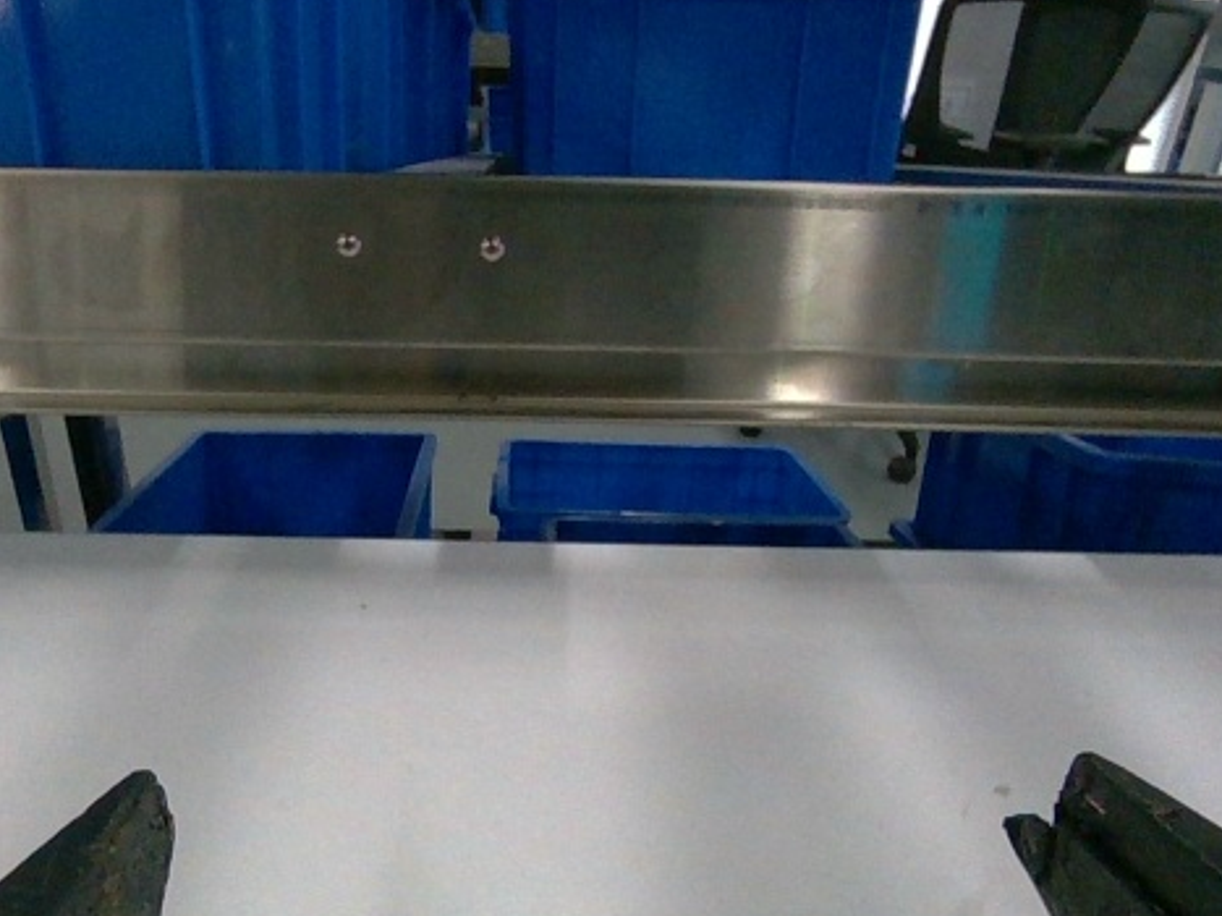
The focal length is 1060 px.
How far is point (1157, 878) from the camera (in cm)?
8.6
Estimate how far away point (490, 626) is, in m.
0.47
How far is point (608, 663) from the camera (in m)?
0.45
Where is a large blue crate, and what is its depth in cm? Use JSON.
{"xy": [658, 69], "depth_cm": 86.6}
